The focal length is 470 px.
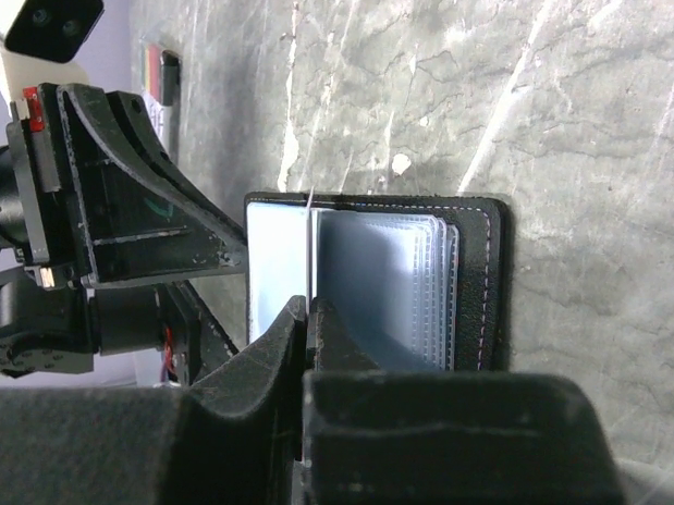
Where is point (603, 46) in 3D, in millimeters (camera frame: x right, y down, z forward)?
(51, -39, 90)

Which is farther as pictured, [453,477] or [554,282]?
[554,282]

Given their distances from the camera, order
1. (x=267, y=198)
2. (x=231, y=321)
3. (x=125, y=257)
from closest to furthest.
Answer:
(x=267, y=198), (x=125, y=257), (x=231, y=321)

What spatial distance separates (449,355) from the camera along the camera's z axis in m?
0.13

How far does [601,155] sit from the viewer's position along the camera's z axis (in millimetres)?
92

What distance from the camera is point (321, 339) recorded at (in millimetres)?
105

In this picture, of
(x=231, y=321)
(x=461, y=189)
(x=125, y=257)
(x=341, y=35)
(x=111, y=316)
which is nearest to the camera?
(x=461, y=189)

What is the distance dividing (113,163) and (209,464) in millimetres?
225

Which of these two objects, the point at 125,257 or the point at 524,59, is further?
the point at 125,257

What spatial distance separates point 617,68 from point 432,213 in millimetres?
53

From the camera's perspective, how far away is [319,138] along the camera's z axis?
0.616 ft

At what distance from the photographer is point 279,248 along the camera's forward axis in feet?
0.67

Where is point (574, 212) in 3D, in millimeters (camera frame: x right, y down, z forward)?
(49, -8, 98)

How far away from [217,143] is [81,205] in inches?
4.08

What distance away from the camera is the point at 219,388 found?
78 mm

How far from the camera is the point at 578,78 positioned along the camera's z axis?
0.10m

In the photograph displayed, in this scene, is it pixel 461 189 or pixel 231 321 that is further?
pixel 231 321

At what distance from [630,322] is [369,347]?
8.6 cm

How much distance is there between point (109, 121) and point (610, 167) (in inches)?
8.75

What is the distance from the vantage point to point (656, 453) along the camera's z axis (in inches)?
3.42

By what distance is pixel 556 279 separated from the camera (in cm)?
10.2

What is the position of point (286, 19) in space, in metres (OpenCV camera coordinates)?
(-0.022, -0.103, 0.207)
